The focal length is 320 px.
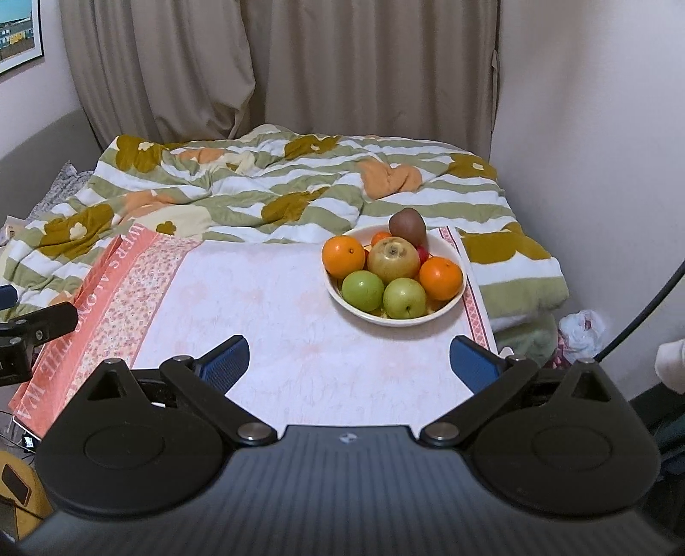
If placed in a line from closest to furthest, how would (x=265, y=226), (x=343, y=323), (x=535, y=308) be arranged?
(x=343, y=323) < (x=535, y=308) < (x=265, y=226)

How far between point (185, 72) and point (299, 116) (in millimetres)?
612

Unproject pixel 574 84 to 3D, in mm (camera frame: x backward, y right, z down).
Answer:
(-646, 667, -522)

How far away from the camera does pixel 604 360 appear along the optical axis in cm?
59.4

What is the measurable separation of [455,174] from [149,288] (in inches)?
39.85

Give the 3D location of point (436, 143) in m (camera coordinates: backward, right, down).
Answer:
(-1.333, 0.401, -0.538)

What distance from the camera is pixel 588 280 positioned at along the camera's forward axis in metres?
0.71

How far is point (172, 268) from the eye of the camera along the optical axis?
19.17 inches

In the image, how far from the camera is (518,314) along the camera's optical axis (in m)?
0.58

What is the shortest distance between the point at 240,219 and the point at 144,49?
3.596 ft

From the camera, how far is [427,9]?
1033 millimetres

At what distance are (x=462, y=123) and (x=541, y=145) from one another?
1.920ft

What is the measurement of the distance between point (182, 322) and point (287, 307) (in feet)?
0.51

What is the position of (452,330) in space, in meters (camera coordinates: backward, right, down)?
(-0.392, 0.137, 0.087)

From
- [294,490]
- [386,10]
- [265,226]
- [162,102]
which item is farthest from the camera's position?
[162,102]

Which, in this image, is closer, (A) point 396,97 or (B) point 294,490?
(B) point 294,490

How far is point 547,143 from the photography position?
861 millimetres

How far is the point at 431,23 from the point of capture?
1.08 metres

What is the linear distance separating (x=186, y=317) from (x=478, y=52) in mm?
1496

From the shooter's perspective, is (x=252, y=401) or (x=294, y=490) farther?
(x=252, y=401)

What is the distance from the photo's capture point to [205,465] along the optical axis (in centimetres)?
4.4

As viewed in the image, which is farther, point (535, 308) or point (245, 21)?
point (245, 21)

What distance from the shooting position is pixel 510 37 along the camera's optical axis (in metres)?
0.93
